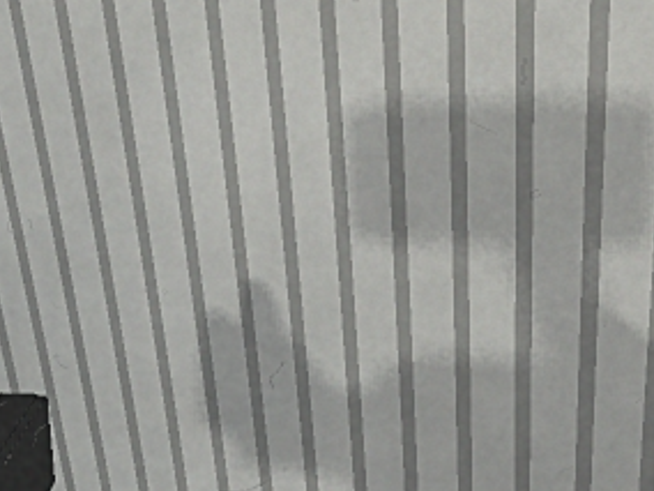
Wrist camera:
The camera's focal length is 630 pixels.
Measured from the camera, the spot at (289, 70) is 19.8 centimetres away.
From the viewpoint of this photo, the spot at (535, 381) is 21.9 centimetres away.
The range from the camera to the spot at (275, 12) is 19.2 centimetres.
